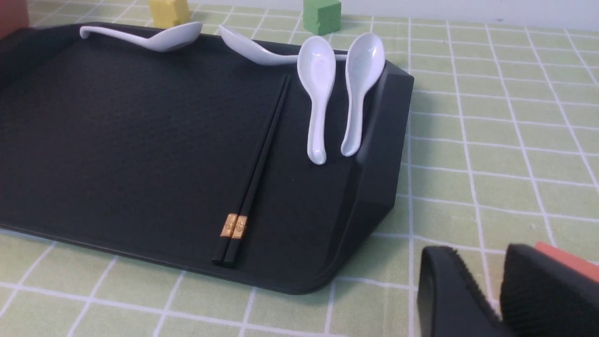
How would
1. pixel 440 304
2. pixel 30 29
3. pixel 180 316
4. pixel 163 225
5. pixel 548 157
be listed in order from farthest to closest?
1. pixel 30 29
2. pixel 548 157
3. pixel 163 225
4. pixel 180 316
5. pixel 440 304

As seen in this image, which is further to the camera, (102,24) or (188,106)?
(102,24)

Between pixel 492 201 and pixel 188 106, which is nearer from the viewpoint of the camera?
pixel 492 201

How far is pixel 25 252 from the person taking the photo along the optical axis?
278 mm

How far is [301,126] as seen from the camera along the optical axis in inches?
14.88

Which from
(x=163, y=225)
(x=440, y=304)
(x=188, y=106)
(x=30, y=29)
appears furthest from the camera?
(x=30, y=29)

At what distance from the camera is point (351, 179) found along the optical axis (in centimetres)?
32.0

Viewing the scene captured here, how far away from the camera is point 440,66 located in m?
0.461

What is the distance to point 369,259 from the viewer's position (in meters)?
0.274

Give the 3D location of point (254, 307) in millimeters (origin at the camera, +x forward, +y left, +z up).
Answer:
(249, 27, -80)

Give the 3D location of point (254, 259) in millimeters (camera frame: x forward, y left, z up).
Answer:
(272, 29, -56)

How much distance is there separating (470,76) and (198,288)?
349 mm

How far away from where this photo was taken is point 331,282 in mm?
261

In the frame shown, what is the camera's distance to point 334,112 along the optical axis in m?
0.392

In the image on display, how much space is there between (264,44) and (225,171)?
202mm

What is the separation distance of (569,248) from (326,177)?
0.171 meters

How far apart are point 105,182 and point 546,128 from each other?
37.3cm

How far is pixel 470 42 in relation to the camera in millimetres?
502

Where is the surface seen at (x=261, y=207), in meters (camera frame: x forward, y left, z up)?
(0.305, 0.028, -0.025)

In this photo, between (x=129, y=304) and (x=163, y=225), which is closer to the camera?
(x=129, y=304)

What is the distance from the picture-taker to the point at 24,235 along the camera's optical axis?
28.9cm

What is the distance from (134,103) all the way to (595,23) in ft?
1.802

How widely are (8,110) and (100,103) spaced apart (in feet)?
0.270
